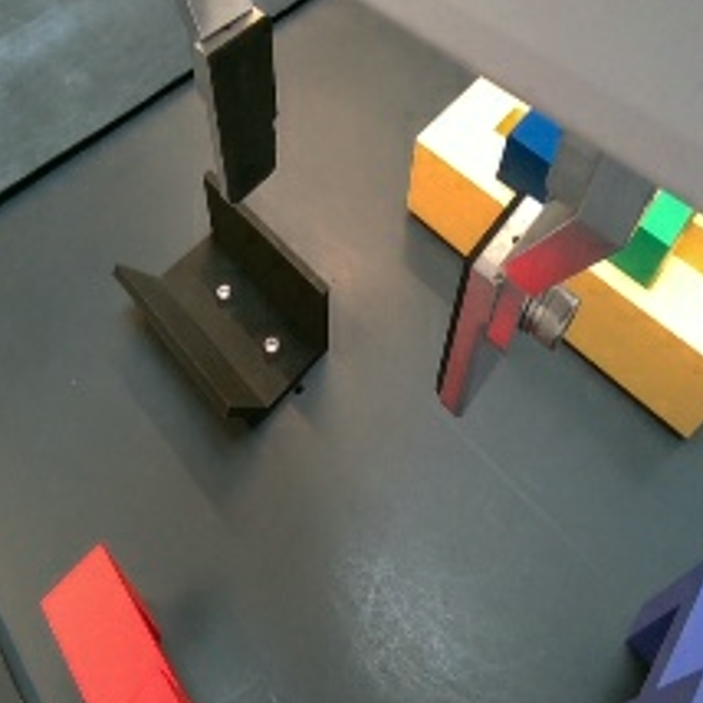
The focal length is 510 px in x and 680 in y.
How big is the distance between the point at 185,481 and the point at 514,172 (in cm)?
26.6

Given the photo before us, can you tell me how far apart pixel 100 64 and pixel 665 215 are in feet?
1.598

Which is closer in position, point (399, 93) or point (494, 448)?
point (494, 448)

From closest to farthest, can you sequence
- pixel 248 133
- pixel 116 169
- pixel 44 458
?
pixel 248 133 → pixel 44 458 → pixel 116 169

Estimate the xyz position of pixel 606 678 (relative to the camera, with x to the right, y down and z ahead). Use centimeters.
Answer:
(13.5, 13.0, 27.5)

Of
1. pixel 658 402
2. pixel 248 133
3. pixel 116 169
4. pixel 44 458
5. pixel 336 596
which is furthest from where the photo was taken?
pixel 116 169

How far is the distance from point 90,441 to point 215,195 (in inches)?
5.99

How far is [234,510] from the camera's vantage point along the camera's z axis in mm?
302

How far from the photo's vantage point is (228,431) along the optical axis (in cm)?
32.5

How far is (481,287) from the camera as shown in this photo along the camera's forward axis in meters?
0.114

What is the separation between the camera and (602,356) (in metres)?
0.355

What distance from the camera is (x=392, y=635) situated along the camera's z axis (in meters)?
0.277

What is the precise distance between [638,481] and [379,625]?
0.587 ft

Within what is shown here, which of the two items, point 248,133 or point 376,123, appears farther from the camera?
point 376,123

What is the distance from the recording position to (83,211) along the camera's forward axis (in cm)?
40.5

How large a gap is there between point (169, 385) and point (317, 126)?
0.233 metres

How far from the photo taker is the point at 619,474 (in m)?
0.330

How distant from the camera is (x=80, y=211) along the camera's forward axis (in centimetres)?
40.5

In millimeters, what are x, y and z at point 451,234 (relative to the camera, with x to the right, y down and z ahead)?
(76, -67, 401)

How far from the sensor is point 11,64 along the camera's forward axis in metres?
0.485

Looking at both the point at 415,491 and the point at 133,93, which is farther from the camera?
the point at 133,93

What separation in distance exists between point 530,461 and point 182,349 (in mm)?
223

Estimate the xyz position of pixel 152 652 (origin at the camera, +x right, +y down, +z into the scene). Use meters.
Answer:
(-0.082, 0.093, 0.203)
